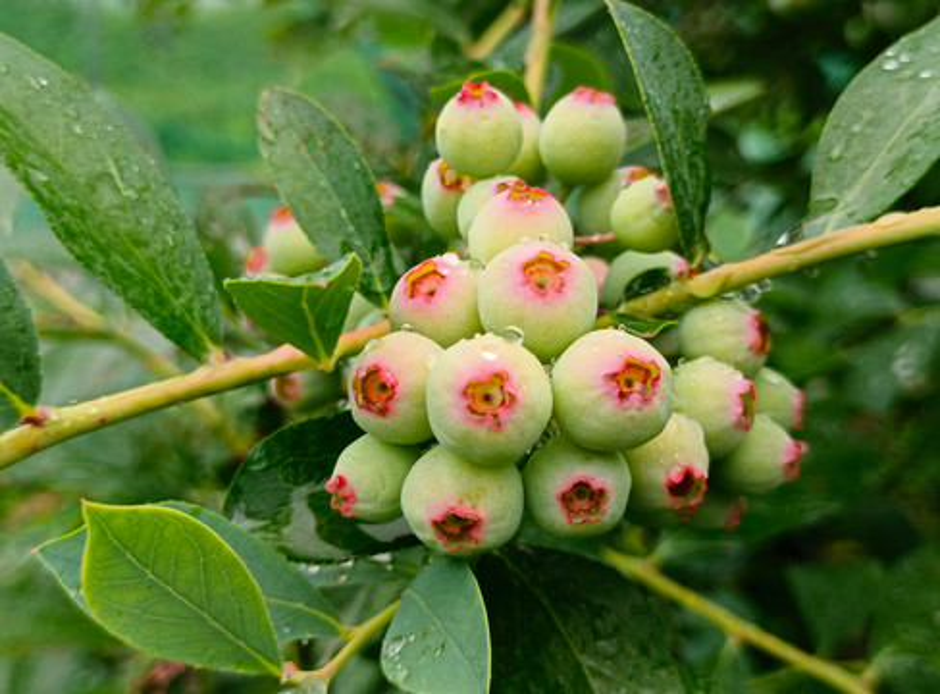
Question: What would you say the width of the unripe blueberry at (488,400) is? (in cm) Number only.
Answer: 1.2

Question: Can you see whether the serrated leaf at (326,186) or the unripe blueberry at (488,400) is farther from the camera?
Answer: serrated leaf

